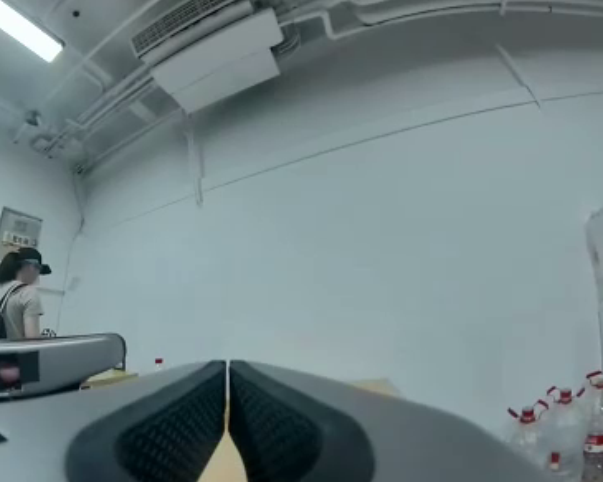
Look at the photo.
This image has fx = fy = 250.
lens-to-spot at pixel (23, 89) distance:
1.18 meters
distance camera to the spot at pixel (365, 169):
1.62 meters
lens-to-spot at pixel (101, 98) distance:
1.61 meters
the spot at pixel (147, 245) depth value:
1.87 meters
